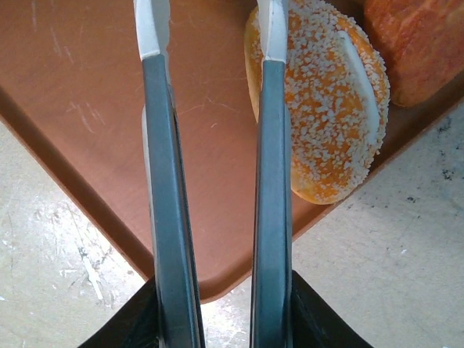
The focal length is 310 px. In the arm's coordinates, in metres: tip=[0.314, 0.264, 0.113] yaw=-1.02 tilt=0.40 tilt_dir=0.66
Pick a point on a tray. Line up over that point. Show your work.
Tray: at (88, 89)
Where the gripper would land: (233, 219)
Offset right in the image ≈ -0.091 m
Offset up in the image ≈ 0.083 m
Image right, in the arm's axes = (cos(yaw), sin(yaw)) = (cos(-1.02), sin(-1.02)) = (0.523, -0.852)
Image up, in the arm's axes = (-sin(yaw), cos(yaw)) = (0.852, 0.523)
Move = offset right * image right + offset up * image up = -0.091 * (0.523, -0.852) + 0.083 * (0.852, 0.523) = (0.023, 0.121) m
New position = tip + move = (0.314, 0.264) + (0.023, 0.121) = (0.337, 0.385) m
Distance to move = sqrt(0.023^2 + 0.121^2) = 0.123 m
Lined up before moving (within 0.02 m)? 0.123 >= 0.02, so no
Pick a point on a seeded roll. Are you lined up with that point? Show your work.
Seeded roll: at (322, 113)
Where the gripper would land: (233, 219)
Offset right in the image ≈ 0.041 m
Offset up in the image ≈ 0.059 m
Image right, in the arm's axes = (cos(yaw), sin(yaw)) = (cos(-1.02), sin(-1.02)) = (0.523, -0.852)
Image up, in the arm's axes = (-sin(yaw), cos(yaw)) = (0.852, 0.523)
Move = offset right * image right + offset up * image up = 0.041 * (0.523, -0.852) + 0.059 * (0.852, 0.523) = (0.072, -0.004) m
New position = tip + move = (0.314, 0.264) + (0.072, -0.004) = (0.386, 0.260) m
Distance to move = sqrt(0.072^2 + (-0.004)^2) = 0.072 m
Lined up (within 0.02 m)? 0.072 >= 0.02, so no
